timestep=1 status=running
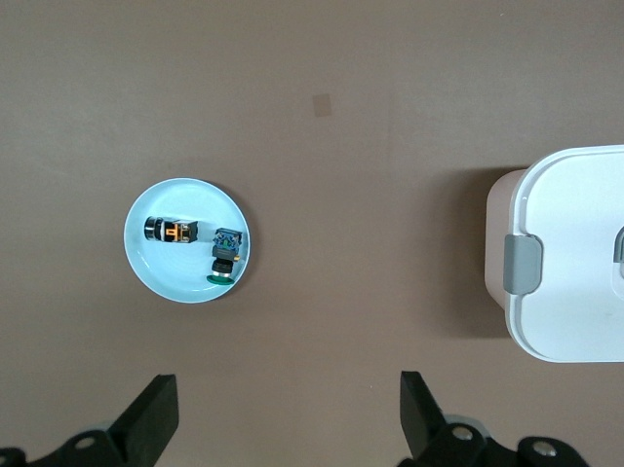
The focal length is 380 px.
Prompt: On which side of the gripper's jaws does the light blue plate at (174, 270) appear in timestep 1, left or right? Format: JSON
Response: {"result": "left"}

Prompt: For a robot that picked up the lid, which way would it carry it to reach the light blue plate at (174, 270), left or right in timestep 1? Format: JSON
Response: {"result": "left"}

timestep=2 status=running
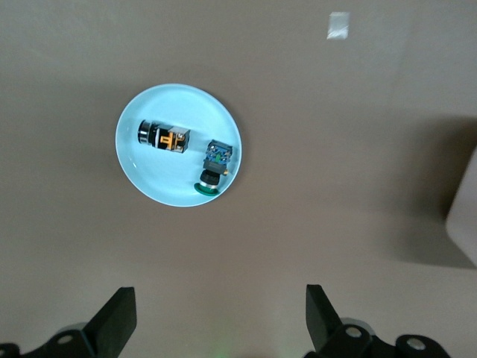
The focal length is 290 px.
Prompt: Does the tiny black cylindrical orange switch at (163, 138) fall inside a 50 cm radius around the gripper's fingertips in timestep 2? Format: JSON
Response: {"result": true}

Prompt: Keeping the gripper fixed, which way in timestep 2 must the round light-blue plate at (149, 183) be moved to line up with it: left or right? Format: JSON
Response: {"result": "right"}

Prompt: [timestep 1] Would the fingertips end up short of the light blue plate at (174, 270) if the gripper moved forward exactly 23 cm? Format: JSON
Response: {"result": true}

